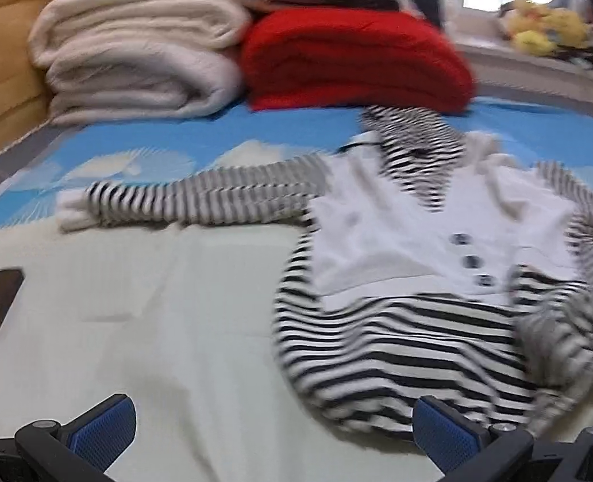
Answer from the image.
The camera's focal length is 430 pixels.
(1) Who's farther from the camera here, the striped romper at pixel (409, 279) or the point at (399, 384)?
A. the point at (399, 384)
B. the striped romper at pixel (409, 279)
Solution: B
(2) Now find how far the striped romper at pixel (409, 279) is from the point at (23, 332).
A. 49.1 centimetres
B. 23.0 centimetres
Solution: A
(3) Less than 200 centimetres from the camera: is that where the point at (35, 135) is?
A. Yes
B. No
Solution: A
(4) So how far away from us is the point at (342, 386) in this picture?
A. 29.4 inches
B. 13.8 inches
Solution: B
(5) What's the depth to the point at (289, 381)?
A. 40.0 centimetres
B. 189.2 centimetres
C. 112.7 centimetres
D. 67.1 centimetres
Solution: A
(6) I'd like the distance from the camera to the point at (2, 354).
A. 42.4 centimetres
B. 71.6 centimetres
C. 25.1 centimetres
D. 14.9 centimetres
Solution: A
